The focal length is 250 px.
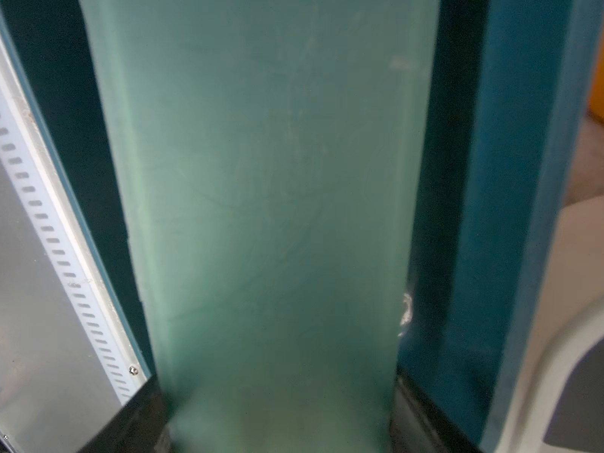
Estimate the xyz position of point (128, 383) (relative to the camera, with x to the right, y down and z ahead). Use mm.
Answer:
(-195, 164, 270)

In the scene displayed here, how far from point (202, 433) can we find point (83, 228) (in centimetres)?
9.4

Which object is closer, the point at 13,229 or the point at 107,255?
the point at 107,255

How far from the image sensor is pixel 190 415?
70 millimetres

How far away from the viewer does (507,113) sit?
0.242ft

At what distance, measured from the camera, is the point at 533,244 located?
0.07m

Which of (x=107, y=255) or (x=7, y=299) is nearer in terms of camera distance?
(x=107, y=255)

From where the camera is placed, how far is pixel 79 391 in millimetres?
309

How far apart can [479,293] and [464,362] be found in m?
0.03

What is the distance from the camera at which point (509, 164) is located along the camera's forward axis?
0.07 meters

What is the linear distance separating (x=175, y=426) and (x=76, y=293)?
9.62 inches

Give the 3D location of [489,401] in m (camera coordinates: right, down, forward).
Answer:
(0.064, 0.056, 0.093)

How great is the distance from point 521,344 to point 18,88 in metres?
0.30

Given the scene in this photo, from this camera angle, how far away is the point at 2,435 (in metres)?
0.47

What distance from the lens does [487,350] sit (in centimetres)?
9.2

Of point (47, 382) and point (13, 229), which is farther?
point (47, 382)

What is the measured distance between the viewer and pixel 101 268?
0.368 ft

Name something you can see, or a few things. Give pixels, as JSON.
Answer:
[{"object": "dark green pencil case", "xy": [270, 196]}]
